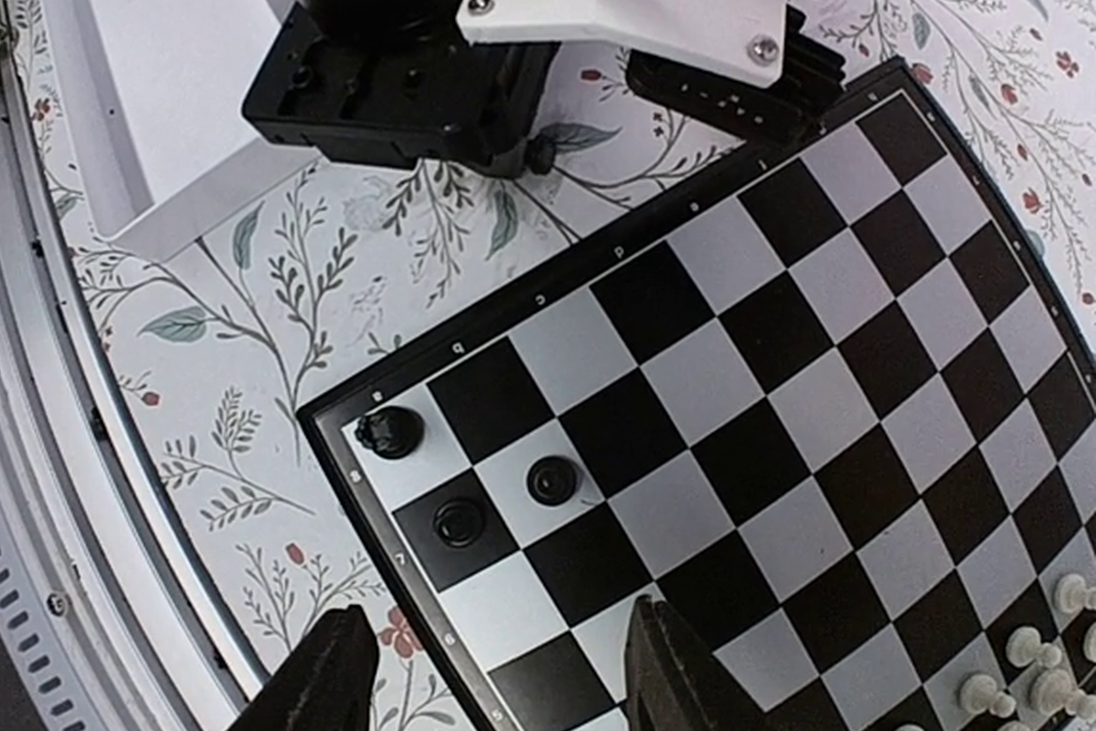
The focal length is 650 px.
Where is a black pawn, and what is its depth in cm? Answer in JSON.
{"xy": [393, 431], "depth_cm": 20.6}
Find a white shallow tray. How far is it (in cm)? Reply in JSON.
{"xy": [163, 0], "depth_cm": 28.7}
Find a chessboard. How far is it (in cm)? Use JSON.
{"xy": [787, 410], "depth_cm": 19.9}
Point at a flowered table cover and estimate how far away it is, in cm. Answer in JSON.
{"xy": [354, 259], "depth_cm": 24.5}
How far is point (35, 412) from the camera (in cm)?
24.7
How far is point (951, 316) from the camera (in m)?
0.20
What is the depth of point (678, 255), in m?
0.21
